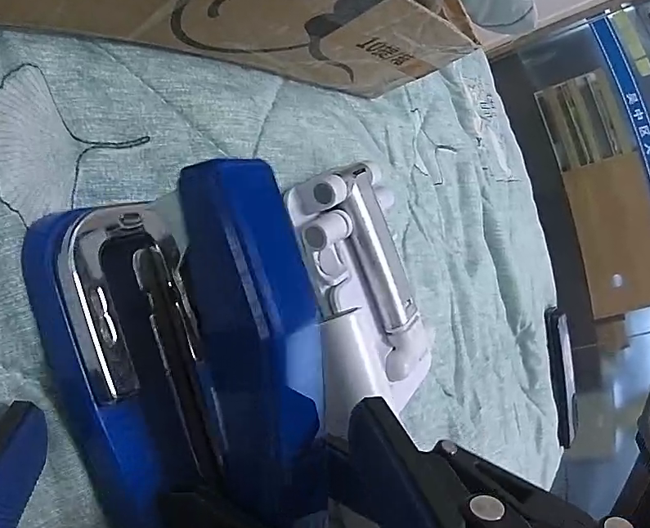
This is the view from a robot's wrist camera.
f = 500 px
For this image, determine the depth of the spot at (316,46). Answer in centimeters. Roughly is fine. 22 cm
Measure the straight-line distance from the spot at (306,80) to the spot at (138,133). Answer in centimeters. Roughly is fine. 12 cm
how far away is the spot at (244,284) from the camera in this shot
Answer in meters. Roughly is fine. 0.12 m
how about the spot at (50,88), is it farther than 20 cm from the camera no
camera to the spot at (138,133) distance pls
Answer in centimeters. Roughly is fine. 16 cm
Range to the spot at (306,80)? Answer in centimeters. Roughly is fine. 26 cm
